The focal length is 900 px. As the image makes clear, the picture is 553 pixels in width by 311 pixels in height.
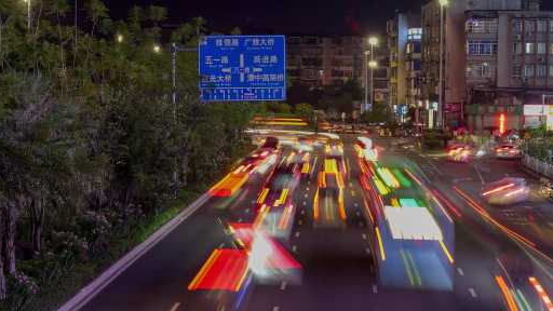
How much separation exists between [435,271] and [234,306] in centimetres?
808

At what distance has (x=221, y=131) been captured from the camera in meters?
53.9

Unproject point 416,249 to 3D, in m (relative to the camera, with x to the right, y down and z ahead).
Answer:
(5.12, 3.46, 32.71)

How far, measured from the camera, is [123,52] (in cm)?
4561

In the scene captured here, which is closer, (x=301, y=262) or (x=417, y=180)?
(x=301, y=262)

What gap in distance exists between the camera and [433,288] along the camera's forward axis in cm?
2600

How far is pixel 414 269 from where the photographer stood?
29.0 metres

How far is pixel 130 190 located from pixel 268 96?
11.1 m

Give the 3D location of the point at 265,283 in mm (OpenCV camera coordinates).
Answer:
(-338, 3816, 26631)

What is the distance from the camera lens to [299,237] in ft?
118

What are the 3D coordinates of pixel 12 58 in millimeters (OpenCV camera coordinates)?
(-8124, -2973, 27573)

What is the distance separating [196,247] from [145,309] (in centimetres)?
1003

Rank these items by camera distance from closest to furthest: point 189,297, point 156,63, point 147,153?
1. point 189,297
2. point 147,153
3. point 156,63

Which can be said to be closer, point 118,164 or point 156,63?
point 118,164

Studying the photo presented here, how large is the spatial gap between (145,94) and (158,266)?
1279cm

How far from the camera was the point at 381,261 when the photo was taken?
30405mm

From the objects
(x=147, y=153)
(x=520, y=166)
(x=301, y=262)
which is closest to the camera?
(x=301, y=262)

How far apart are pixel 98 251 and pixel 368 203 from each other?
70.4 feet

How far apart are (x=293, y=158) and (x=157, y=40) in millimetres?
22779

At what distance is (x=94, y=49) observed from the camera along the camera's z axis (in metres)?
42.3

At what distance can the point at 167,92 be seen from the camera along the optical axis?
47017mm

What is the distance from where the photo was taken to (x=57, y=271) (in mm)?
24211
